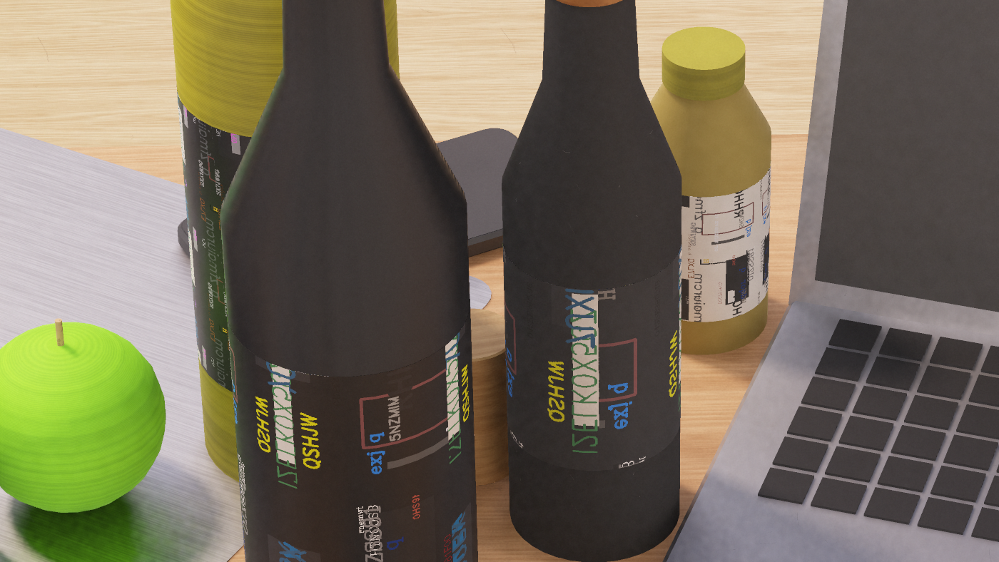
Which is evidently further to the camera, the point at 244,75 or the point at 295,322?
the point at 244,75

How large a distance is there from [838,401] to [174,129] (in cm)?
178.8

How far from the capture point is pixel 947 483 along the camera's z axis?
1375 millimetres

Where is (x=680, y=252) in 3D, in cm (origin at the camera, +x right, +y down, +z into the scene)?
(6.1, -0.9, 131.8)

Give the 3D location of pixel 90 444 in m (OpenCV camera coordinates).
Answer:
(-0.140, 0.056, 1.354)

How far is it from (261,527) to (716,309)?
262 millimetres

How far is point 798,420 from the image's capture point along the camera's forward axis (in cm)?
140.7

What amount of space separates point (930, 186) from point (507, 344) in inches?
7.69

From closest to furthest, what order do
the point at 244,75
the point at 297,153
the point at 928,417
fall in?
the point at 297,153 → the point at 244,75 → the point at 928,417

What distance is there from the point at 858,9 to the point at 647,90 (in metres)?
1.752

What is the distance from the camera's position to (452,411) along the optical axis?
1230mm

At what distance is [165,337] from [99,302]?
36mm

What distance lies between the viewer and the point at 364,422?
3.974 ft

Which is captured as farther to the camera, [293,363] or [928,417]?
[928,417]

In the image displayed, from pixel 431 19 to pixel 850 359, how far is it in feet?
6.155

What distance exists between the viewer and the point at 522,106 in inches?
124.88

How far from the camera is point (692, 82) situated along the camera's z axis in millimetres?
1408

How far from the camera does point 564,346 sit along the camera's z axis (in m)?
1.313

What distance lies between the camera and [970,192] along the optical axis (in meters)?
1.439

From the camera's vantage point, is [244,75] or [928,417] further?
[928,417]

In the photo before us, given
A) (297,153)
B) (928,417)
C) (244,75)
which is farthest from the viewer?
(928,417)

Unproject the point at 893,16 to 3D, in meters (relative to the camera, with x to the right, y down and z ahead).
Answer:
(0.143, -0.096, 1.433)

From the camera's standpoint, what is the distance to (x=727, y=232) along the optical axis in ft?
4.704
